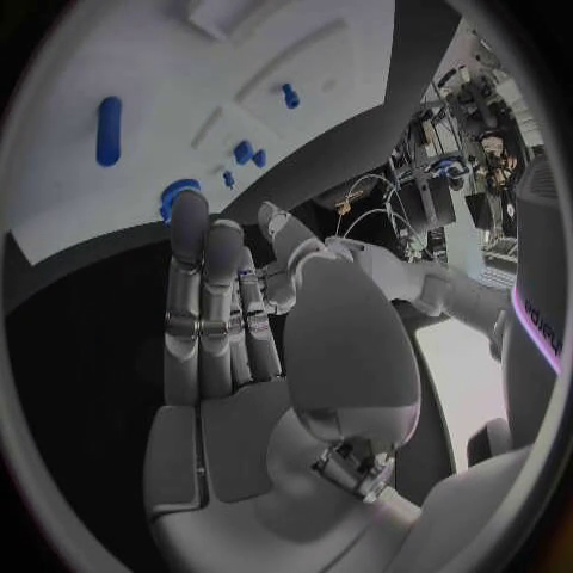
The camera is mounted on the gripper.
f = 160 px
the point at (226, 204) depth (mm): 347
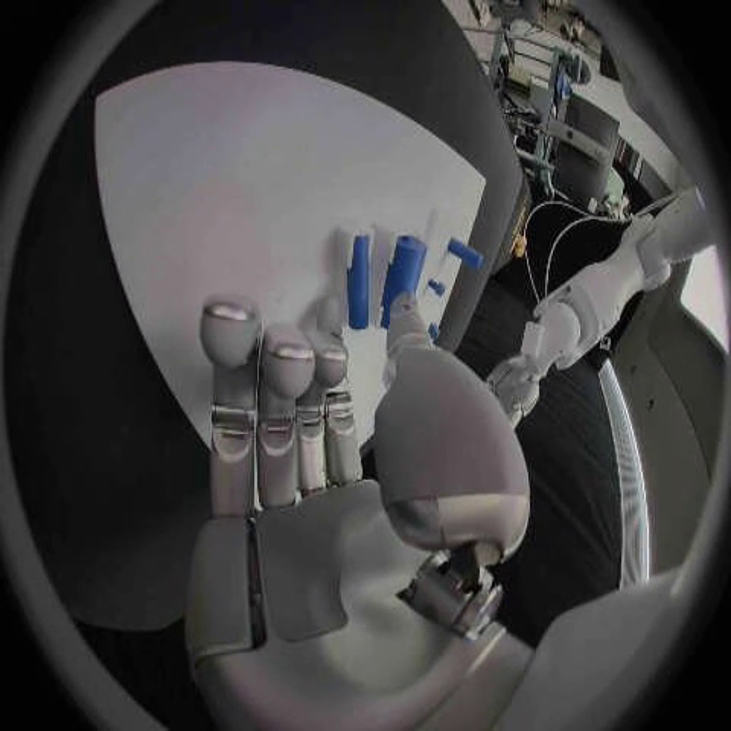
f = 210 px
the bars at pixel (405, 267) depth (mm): 145
